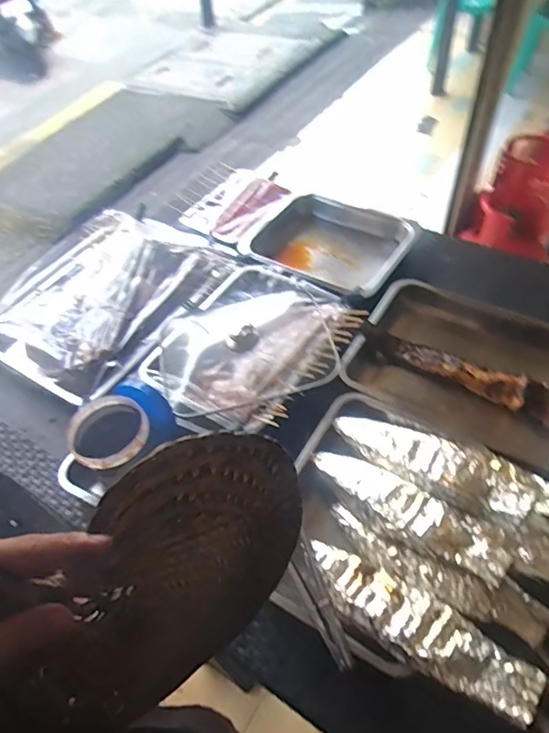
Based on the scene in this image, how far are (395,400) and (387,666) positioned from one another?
452 mm

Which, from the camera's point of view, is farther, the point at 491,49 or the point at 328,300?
the point at 491,49

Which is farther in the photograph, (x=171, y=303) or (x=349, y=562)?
(x=171, y=303)

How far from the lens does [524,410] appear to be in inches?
34.10

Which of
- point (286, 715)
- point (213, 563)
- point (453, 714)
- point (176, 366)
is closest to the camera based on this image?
point (213, 563)

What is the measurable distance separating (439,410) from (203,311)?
49.3cm

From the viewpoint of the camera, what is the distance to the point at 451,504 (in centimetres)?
67.8

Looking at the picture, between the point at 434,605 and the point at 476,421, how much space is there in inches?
15.62

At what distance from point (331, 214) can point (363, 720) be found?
1.039m

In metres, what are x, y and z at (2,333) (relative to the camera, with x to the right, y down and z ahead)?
(-0.524, -0.063, 0.978)

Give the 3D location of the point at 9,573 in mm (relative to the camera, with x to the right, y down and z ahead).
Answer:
(-164, 128, 315)

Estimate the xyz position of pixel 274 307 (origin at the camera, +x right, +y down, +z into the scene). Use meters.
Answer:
(-0.001, -0.124, 1.066)

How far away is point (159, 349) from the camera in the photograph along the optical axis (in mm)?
950

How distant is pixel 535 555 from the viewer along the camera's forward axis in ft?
2.066

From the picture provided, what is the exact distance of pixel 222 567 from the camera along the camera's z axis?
0.468 m

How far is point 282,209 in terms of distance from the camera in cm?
124.2

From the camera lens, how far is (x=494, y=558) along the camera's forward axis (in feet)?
2.020

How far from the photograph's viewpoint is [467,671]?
0.562 m

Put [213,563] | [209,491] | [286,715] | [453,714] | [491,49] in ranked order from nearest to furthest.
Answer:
[209,491] → [213,563] → [453,714] → [286,715] → [491,49]

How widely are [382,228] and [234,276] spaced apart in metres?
0.429

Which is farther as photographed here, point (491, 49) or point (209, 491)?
point (491, 49)

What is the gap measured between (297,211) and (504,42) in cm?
82.0

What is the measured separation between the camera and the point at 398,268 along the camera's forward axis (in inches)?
44.12
